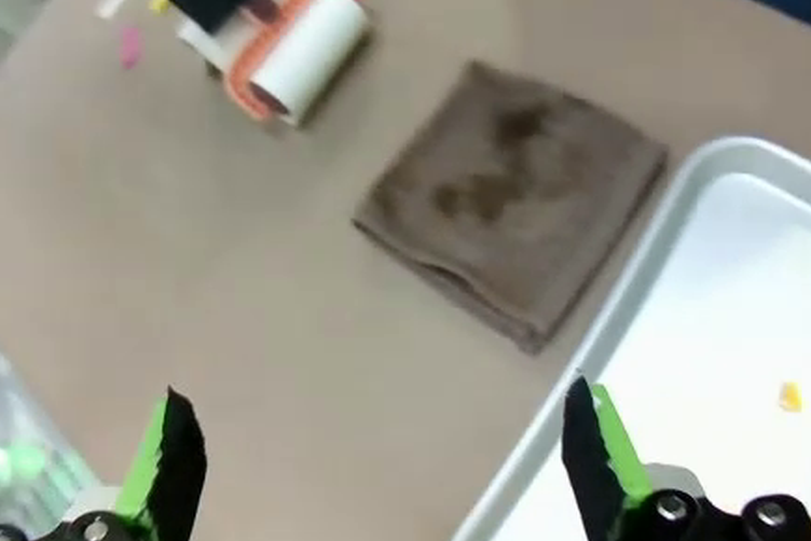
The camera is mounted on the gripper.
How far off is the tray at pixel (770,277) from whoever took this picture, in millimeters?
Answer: Approximately 374 millimeters.
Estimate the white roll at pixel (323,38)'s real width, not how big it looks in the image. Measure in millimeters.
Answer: About 49 millimeters across.
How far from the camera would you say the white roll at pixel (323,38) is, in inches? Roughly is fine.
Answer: Roughly 20 inches.
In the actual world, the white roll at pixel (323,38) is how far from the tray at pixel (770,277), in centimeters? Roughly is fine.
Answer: Just about 37 centimeters.
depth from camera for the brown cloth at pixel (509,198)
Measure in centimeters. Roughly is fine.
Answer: Depth: 45 centimeters.
